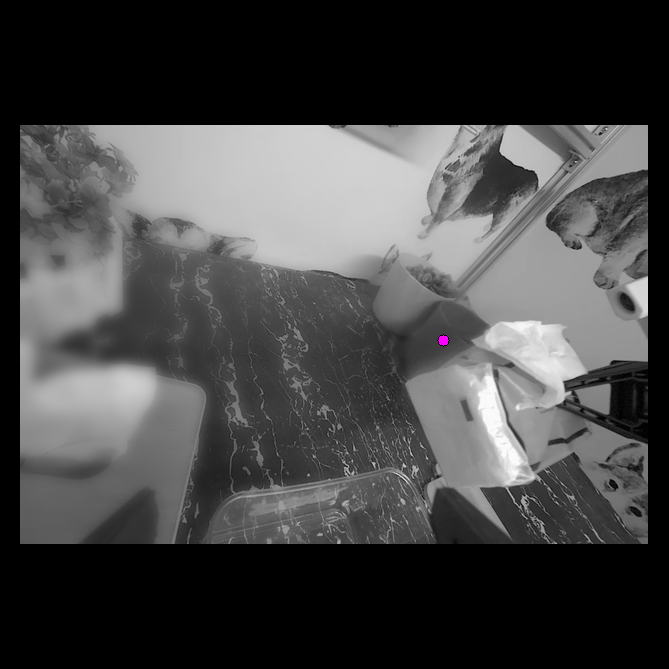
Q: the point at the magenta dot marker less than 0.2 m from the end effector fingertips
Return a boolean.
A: False
